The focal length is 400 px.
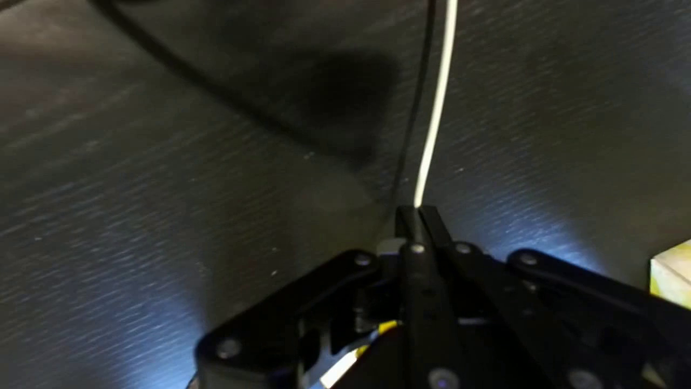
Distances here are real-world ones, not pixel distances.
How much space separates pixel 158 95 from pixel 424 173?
0.11 meters

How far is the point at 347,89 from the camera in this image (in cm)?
15.2

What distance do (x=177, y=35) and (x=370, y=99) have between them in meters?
0.07

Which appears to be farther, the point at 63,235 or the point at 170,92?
the point at 63,235

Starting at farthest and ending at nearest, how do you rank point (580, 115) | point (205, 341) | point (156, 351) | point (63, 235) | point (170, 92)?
1. point (156, 351)
2. point (580, 115)
3. point (63, 235)
4. point (170, 92)
5. point (205, 341)

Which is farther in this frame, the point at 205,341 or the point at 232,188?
the point at 232,188

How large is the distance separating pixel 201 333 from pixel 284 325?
13.9 centimetres

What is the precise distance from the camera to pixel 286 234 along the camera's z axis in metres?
0.18

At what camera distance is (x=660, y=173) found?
0.21m

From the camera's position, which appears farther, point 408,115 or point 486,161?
point 486,161

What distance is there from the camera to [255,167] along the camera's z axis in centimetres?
16.2

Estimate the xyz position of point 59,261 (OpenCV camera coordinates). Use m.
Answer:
(-0.121, 0.028, 0.166)

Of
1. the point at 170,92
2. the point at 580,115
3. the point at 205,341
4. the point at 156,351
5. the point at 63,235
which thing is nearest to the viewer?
the point at 205,341

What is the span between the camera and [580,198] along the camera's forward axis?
0.21 m

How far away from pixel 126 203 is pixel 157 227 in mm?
16

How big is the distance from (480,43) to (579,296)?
9.8cm

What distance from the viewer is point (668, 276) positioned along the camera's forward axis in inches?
9.90

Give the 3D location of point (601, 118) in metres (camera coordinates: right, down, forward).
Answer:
(0.118, -0.036, 0.185)

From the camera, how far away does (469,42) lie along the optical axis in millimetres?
151

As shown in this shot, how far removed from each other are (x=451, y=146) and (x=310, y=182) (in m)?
0.07

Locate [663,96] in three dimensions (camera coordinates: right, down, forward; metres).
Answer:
(0.148, -0.046, 0.185)

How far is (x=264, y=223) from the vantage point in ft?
0.58

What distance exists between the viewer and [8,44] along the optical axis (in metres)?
0.12
